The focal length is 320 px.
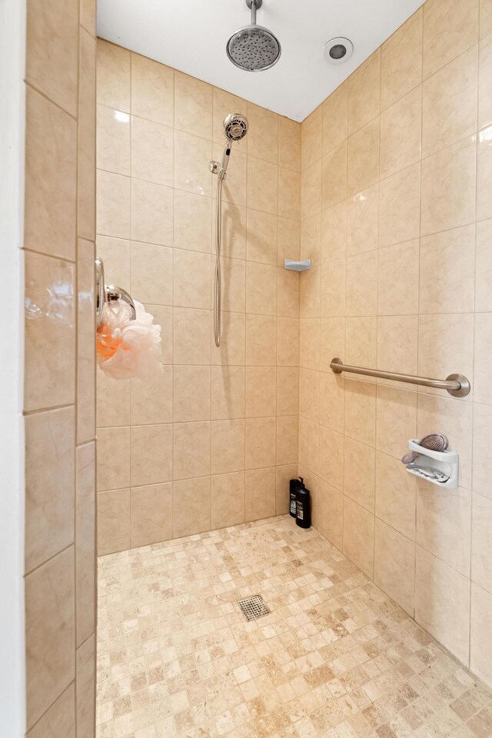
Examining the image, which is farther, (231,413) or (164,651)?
(231,413)

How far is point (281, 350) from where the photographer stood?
70.0 inches

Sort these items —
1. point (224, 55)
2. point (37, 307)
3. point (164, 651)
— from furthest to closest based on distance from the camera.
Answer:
point (224, 55)
point (164, 651)
point (37, 307)

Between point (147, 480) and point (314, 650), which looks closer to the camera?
point (314, 650)

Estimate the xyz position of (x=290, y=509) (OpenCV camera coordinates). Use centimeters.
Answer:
(25, 80, 181)

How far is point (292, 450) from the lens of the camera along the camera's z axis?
1828mm

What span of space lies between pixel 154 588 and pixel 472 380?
1.37 metres

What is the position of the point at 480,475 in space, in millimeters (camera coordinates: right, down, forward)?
(705, 320, 955)

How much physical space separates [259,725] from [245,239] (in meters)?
1.79

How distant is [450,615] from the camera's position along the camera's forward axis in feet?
3.38

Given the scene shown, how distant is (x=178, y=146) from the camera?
1.48m

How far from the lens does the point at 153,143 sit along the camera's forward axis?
1434 mm

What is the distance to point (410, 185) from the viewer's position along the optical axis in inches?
45.8

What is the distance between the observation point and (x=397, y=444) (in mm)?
1229

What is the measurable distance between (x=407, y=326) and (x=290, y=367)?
2.39 ft

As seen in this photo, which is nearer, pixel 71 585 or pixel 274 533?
pixel 71 585

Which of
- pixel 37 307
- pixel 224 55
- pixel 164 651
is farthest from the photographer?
pixel 224 55

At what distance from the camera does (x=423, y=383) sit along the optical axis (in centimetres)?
105

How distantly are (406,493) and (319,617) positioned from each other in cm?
55

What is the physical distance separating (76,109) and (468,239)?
1.08m

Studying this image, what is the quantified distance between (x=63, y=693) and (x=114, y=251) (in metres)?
1.39

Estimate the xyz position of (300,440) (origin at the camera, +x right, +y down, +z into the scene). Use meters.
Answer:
(0.31, 0.41, 1.82)

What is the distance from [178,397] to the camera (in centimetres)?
154
